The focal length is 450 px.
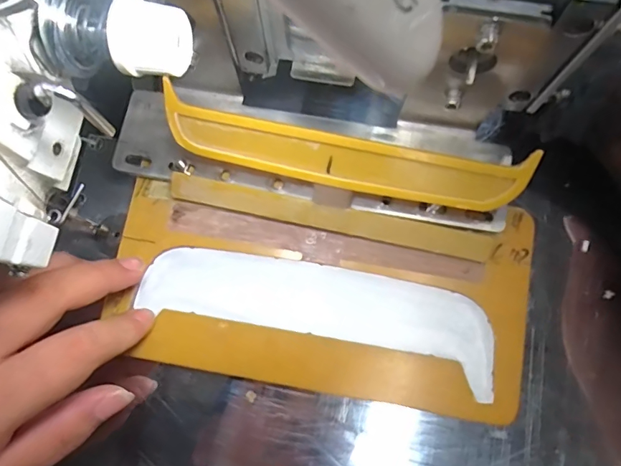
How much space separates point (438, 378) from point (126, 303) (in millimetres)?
174

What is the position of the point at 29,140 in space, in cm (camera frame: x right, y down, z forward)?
(-8.7, -2.9, 13.7)

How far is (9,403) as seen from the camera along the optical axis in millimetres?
176

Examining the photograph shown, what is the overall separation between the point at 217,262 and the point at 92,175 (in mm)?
99

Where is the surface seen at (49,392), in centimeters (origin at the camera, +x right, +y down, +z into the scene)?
(-10.9, 6.7, 18.6)

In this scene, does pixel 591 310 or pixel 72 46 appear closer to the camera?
pixel 72 46

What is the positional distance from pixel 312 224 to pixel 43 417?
0.159 metres

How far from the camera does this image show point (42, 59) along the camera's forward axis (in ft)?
0.390

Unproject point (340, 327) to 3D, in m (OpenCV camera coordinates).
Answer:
(0.016, 0.051, 0.242)

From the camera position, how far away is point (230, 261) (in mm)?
248

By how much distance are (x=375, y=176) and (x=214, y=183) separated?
3.42 inches

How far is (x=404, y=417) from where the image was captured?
237 millimetres

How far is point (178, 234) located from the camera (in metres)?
0.252

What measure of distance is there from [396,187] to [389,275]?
1.95 inches

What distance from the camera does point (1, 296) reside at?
0.190 metres

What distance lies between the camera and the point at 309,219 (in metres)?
0.243

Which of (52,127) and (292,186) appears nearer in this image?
(52,127)

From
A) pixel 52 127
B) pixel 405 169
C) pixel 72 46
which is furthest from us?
pixel 405 169

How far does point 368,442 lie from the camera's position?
23.6 cm

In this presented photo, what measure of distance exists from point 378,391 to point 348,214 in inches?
3.81

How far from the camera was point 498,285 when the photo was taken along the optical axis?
0.242 m

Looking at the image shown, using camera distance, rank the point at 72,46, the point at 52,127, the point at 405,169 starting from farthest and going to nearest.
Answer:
the point at 405,169, the point at 52,127, the point at 72,46

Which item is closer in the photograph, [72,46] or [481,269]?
[72,46]
